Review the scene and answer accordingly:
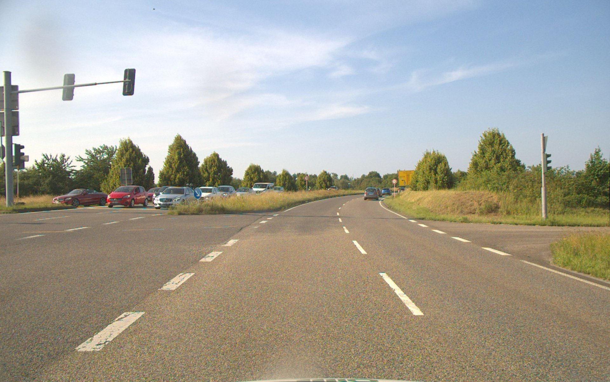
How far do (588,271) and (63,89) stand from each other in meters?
27.1

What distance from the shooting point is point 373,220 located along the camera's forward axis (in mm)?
25400

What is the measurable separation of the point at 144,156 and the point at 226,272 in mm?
62947

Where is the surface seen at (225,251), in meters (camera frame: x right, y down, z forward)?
(-2.03, 1.44, 12.33)

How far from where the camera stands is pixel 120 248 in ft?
41.3

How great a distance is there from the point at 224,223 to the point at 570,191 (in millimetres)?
20323

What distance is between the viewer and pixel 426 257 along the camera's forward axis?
11749 millimetres

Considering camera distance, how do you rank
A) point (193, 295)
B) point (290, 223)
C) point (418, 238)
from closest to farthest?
point (193, 295) → point (418, 238) → point (290, 223)

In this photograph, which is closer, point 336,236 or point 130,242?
point 130,242

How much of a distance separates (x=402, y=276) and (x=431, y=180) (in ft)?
173

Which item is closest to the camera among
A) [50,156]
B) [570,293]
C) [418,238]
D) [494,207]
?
[570,293]

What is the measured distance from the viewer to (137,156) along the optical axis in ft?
221

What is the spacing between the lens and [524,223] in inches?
949

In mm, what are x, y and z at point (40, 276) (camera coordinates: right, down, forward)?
(-4439, 1393, 8460)

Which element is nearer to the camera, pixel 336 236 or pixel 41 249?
pixel 41 249

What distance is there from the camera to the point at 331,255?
1193 centimetres

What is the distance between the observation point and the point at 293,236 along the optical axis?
16.3 m

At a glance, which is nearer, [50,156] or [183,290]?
[183,290]

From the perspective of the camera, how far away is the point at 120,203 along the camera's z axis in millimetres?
34540

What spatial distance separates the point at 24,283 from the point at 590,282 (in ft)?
30.8

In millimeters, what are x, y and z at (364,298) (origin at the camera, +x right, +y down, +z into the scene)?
(769, 1469, 7165)

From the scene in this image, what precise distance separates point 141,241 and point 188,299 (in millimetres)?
7851

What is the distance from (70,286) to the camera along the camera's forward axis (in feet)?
25.4
